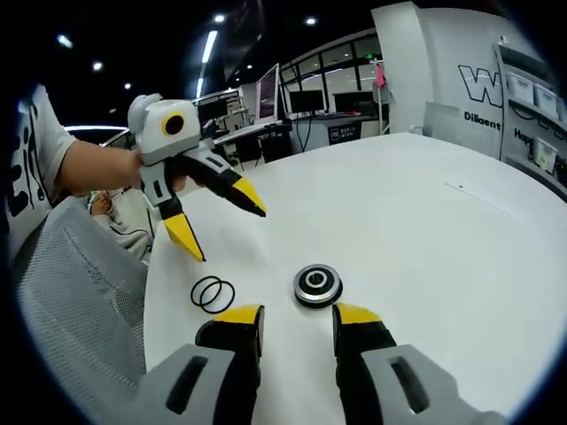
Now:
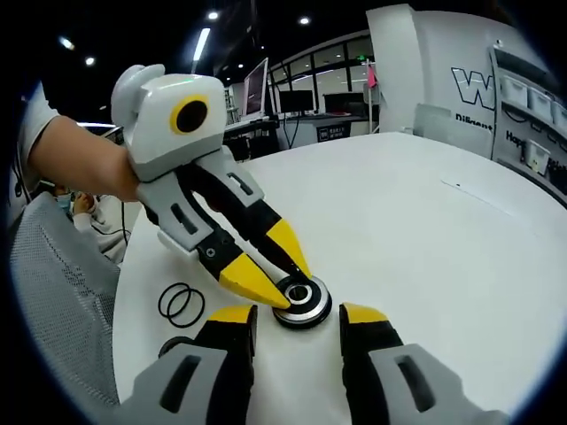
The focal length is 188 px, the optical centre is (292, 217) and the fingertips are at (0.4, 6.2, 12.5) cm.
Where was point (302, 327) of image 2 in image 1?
[318, 306]
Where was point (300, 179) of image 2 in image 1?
[313, 182]
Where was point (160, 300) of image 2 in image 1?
[192, 291]
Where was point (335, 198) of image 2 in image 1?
[345, 201]
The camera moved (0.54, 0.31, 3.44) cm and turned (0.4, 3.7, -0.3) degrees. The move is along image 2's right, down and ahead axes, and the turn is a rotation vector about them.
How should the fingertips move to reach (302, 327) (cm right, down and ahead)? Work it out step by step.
In image 1: (318, 306)
Lens distortion: too large to triangulate
Depth ≈ 11.4 cm
Right of the camera ≈ 0.7 cm
Down from the camera ≈ 7.6 cm
Offset = (right, down, depth) − fingertips = (0.7, 7.6, 11.4) − (0.4, 6.2, 12.5) = (0.3, 1.4, -1.1) cm
Between the fingers? maybe
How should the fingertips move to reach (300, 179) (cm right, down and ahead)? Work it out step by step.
In image 1: (313, 182)
Lens distortion: small
With the camera's turn undone = (313, 182) rotated by (-0.4, -3.7, 0.3) degrees = (301, 184)
Parallax in y = 184 − 179 = 5 px, too small to triangulate
Depth ≈ 35.2 cm
Right of the camera ≈ 1.6 cm
Down from the camera ≈ -7.3 cm
Offset = (right, down, depth) − fingertips = (1.6, -7.3, 35.2) − (0.4, 6.2, 12.5) = (1.2, -13.5, 22.7) cm
Between the fingers? no
